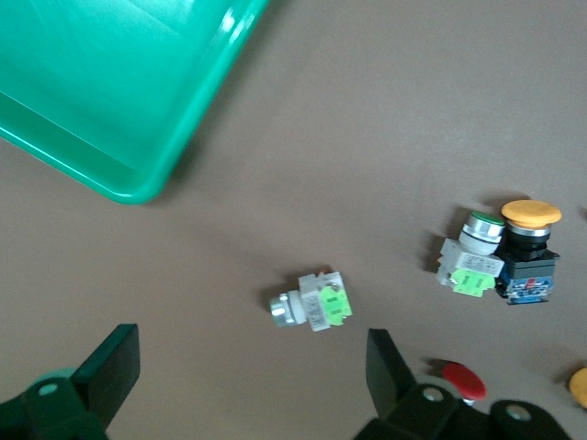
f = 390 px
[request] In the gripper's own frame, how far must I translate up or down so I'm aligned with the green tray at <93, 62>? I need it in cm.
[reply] up by 15.4 cm
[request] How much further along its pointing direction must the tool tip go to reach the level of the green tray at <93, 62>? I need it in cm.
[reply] 12.6 cm
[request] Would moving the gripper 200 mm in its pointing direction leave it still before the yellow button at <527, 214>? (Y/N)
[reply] N
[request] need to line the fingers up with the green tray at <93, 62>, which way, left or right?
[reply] left
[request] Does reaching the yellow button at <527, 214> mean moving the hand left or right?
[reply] right
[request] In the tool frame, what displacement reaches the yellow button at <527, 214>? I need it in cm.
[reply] right by 19.8 cm, then up by 4.3 cm, then forward by 13.0 cm
